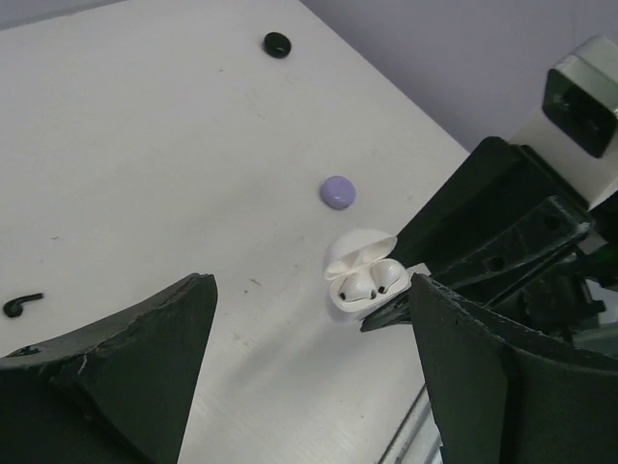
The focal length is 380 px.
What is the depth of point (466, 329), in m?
0.09
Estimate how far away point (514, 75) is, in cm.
62.8
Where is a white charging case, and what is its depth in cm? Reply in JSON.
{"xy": [359, 248], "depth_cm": 19.3}
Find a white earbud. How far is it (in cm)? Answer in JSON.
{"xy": [357, 287], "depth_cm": 19.3}
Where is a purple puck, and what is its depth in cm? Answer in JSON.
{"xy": [338, 192], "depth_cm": 52.7}
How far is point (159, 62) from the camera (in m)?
0.55
